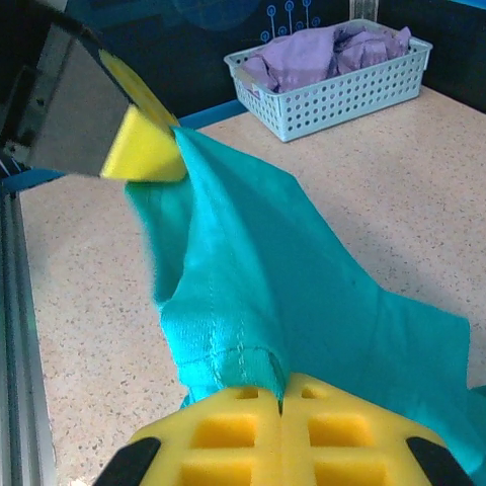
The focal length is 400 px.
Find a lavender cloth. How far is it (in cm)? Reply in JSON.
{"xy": [300, 60], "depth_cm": 63.3}
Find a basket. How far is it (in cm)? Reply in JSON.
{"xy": [296, 113], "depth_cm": 59.6}
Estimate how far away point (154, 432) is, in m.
0.07
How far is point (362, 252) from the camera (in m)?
0.45
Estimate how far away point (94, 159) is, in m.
0.17
